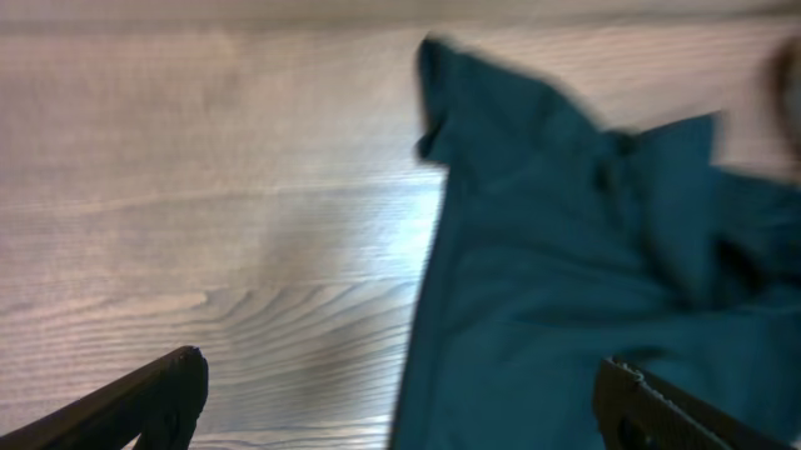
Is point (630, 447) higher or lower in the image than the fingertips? lower
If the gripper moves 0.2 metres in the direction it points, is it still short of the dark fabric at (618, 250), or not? yep
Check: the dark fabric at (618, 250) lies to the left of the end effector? nope
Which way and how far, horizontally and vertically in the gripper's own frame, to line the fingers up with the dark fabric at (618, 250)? right 0.212 metres, down 0.123 metres
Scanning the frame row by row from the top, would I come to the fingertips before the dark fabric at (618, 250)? nope
